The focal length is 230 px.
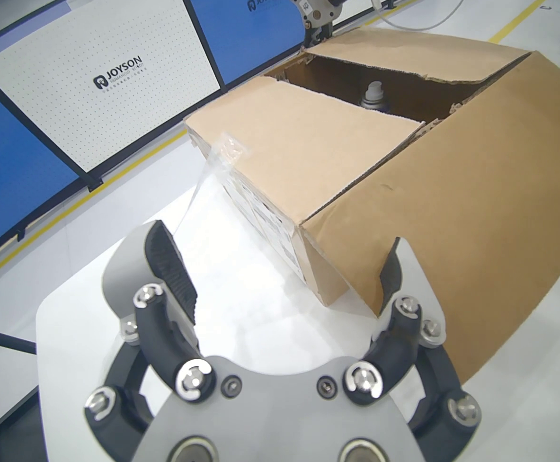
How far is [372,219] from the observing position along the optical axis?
135 mm

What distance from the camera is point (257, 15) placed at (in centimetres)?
211.3

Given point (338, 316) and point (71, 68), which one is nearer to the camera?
point (338, 316)

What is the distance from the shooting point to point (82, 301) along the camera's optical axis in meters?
0.360

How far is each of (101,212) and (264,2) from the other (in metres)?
2.483

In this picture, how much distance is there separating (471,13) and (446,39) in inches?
156.05

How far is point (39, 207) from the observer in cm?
172.9

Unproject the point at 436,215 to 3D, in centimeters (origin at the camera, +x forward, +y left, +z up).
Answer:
(13.3, -9.3, 0.9)

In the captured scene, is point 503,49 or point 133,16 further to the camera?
point 133,16

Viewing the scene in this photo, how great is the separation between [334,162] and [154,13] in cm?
244.1

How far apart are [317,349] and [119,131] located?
237.0 centimetres

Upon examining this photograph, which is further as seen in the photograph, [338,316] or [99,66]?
[99,66]

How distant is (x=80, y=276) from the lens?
1.288ft

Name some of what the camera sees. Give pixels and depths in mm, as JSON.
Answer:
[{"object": "bottle", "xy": [373, 96], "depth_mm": 285}]

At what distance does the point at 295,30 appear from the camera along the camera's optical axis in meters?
2.429

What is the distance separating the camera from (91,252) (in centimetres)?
143.3

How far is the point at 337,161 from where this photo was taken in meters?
0.162

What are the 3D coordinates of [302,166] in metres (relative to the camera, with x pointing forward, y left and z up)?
(0.170, -0.017, 0.049)
